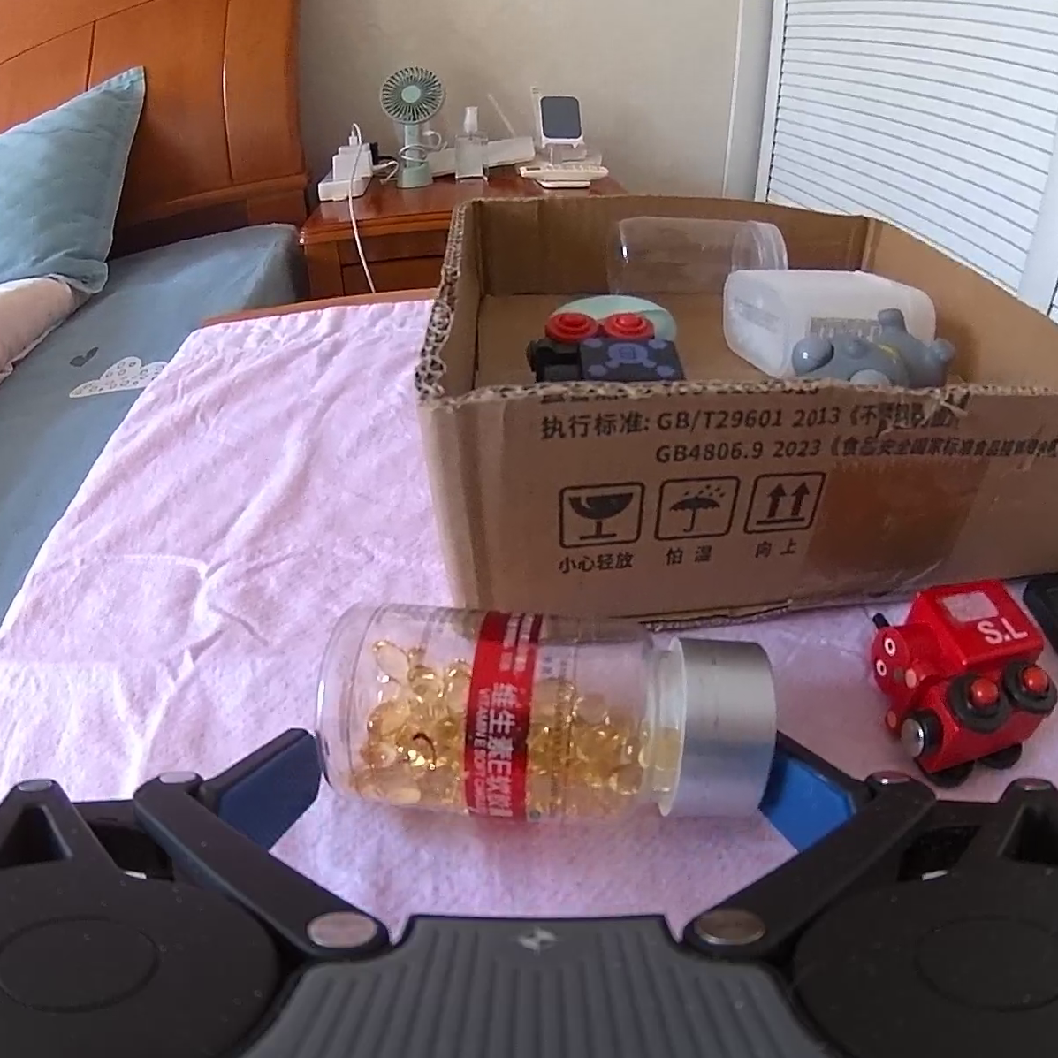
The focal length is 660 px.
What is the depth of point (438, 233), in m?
0.78
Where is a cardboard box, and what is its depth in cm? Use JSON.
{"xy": [722, 494], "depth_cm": 15.6}
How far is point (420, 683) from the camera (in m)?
0.13
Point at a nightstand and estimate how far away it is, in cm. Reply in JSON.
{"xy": [403, 227], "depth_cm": 76.5}
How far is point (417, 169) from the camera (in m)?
0.89
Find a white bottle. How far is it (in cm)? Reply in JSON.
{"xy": [772, 307], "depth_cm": 24.7}
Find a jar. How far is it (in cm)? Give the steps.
Location: (443, 710)
Edge pixels: (539, 820), (553, 616)
Size in pixels = √((553 - 539)² + (820 - 616)²) = 204 px
Physical size ≈ 4.2 cm
Depth = focal length × physical size / size in pixels = 660 × 4.2 / 204 = 13.6 cm
